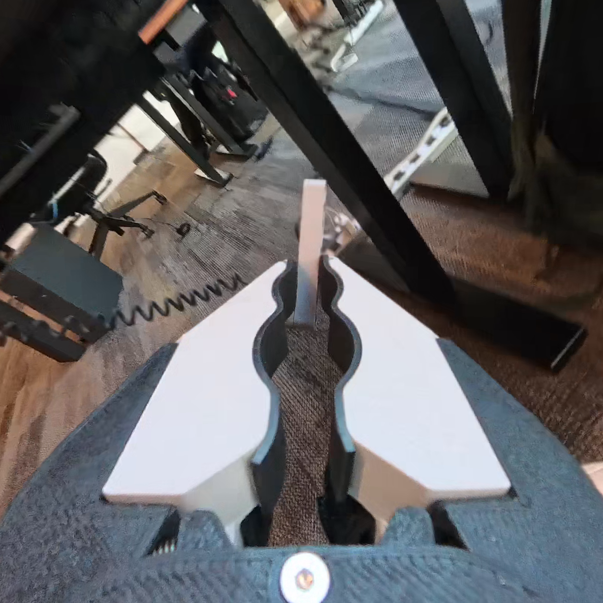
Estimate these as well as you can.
> Which is farther out, point [150, 164] or point [83, 329]?
point [150, 164]
> Can you tell me whether point [196, 84] or point [6, 129] is closer to the camera?
point [6, 129]
> What is the depth value of point [45, 134] (inches)? Just the number.
24.7
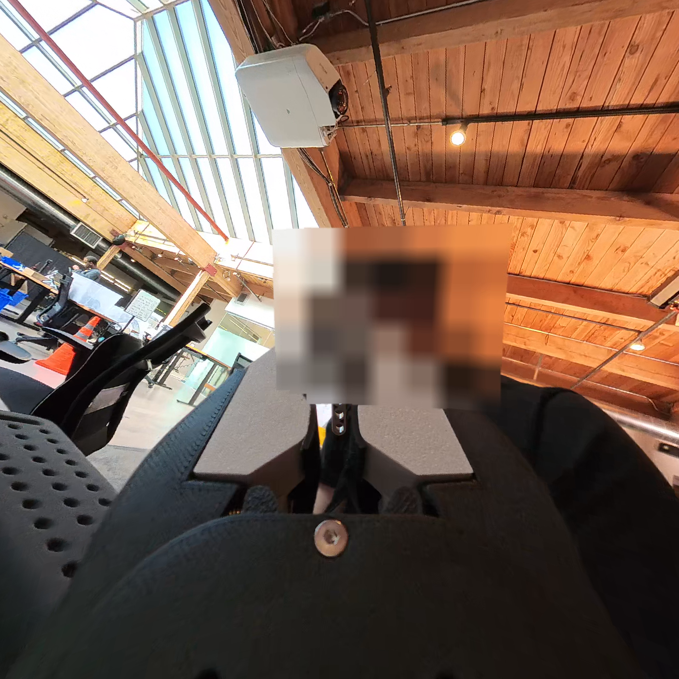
> Which is farther out, point [140, 330] or point [507, 134]?
point [140, 330]
> Can you tell me whether point [545, 603] or point [666, 224] is closer to the camera?
point [545, 603]
> What is the depth value of point [149, 29] (inches)? Just the number.
160.8
